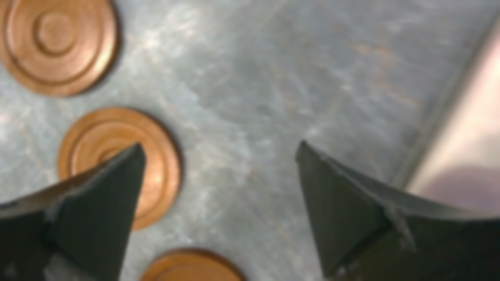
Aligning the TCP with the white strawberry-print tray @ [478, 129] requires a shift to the right.
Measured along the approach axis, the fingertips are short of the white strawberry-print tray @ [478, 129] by 2 in.
